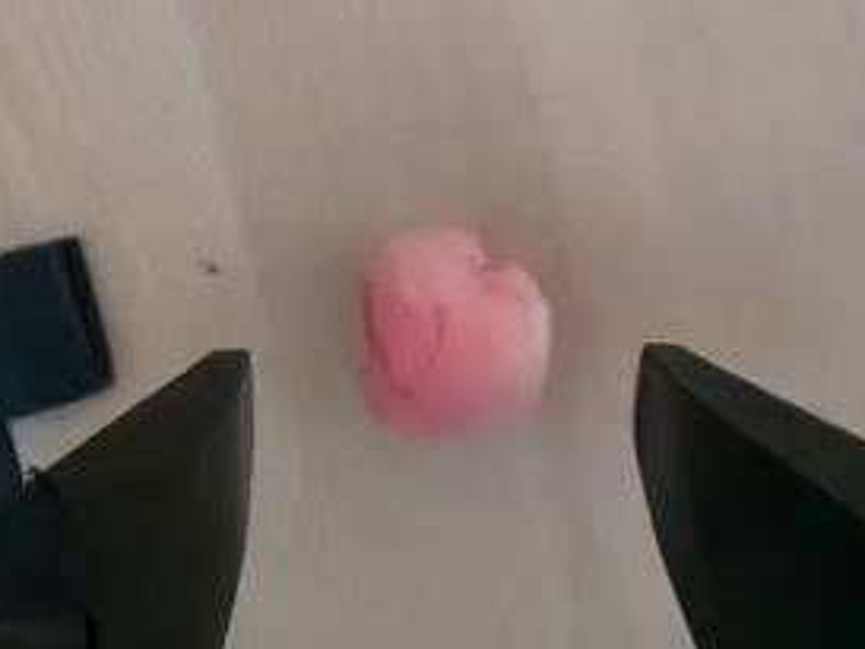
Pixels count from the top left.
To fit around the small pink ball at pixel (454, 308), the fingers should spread 2.4 centimetres.
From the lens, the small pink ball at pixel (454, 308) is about 13.3 centimetres away.
